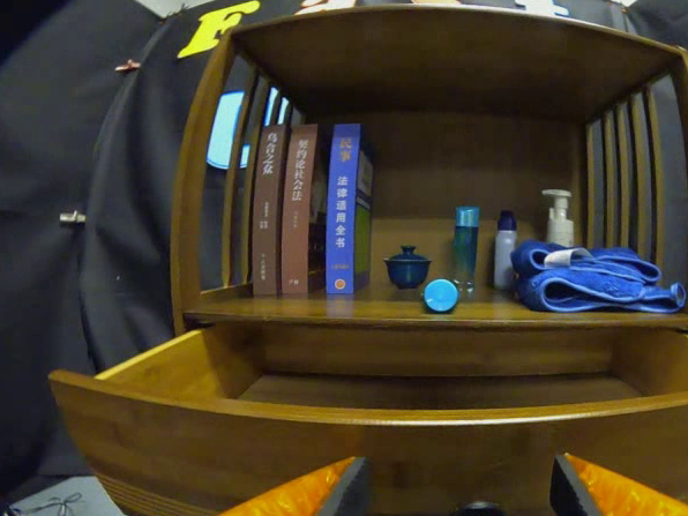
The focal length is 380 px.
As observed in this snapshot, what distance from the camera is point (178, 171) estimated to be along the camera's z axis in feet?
1.178

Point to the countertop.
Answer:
[363,307]

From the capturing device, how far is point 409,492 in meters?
0.144

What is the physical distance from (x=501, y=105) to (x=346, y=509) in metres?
0.688

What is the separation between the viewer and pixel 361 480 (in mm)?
123

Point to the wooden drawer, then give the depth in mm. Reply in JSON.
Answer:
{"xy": [202, 438], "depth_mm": 168}

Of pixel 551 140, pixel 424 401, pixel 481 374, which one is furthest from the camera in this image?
pixel 551 140

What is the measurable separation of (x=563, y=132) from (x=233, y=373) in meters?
0.719

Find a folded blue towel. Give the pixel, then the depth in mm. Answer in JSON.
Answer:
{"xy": [600, 278], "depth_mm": 313}

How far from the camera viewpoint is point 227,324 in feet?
1.341

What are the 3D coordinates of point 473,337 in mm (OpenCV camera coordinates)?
(152, 108, 418)

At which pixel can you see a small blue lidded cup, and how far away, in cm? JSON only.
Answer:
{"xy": [408, 267], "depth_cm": 54.3}

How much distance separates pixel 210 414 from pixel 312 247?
389 mm

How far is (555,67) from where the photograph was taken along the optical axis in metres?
0.403

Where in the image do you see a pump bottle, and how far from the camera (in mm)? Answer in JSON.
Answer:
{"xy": [558, 218], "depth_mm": 525}

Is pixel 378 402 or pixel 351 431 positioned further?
pixel 378 402

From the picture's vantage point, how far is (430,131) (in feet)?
2.165

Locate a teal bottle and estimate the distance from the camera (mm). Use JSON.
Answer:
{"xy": [466, 245], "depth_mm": 545}

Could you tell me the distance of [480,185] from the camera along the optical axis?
2.096ft

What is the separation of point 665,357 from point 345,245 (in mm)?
427

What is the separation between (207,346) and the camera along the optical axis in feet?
1.186

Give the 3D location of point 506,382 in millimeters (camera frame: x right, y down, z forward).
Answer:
(186, 168, 391)

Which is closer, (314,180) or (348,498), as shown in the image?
(348,498)
